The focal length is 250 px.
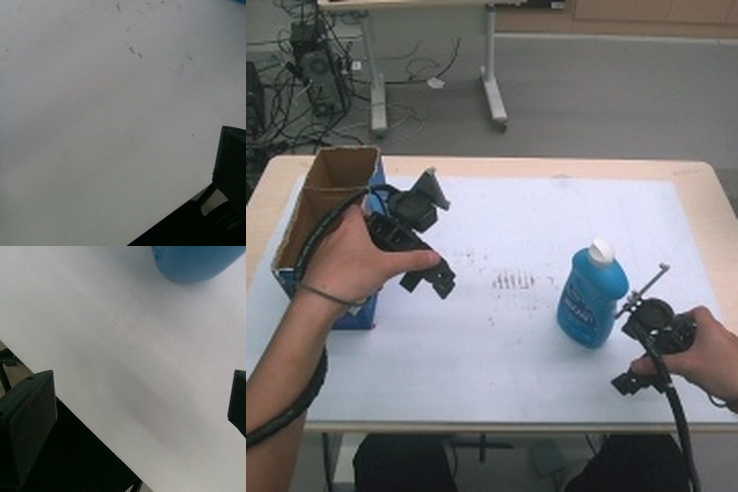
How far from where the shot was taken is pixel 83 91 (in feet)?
0.82

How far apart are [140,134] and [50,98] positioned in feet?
0.32

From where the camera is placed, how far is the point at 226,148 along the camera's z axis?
3.78 inches

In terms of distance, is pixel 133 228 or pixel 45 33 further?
pixel 133 228

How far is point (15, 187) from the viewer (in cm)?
24.1

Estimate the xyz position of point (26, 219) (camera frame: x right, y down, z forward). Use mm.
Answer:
(-98, 98, 245)

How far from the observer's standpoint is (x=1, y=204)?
239 millimetres

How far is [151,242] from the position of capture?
39.6cm

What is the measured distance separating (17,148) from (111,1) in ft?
0.57

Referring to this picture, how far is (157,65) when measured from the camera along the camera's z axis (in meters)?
0.27

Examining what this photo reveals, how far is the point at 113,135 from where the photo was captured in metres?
0.26

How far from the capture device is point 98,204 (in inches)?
10.27

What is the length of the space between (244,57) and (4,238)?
311 mm

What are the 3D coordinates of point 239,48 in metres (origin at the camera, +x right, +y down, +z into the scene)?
(0.119, -0.078, 0.286)

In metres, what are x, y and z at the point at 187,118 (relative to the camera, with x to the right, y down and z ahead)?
(0.065, -0.005, 0.277)

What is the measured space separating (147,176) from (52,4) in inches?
7.82

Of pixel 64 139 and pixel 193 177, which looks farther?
pixel 193 177

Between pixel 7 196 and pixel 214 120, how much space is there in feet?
0.75

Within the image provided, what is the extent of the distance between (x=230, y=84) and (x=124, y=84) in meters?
0.11

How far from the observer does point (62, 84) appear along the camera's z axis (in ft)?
0.81
